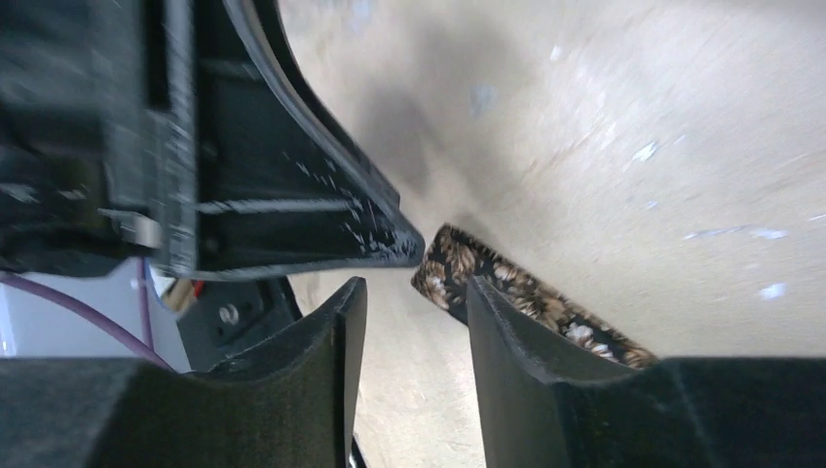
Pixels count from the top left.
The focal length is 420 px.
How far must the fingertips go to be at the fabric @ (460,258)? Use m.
About 0.065 m
